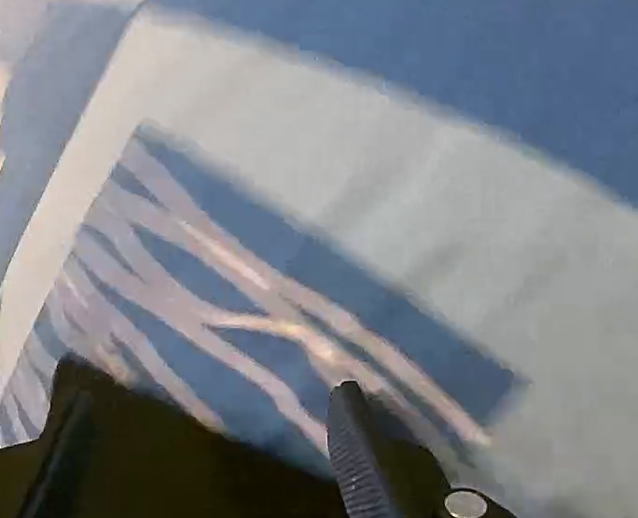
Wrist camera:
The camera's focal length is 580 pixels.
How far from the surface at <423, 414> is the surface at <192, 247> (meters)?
0.104 meters
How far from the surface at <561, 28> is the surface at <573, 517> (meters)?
0.130 meters
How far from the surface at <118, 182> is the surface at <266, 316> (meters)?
0.105 meters
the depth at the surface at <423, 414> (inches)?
5.9 inches
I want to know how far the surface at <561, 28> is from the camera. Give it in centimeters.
14.9 centimeters
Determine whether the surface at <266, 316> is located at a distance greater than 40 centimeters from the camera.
nope
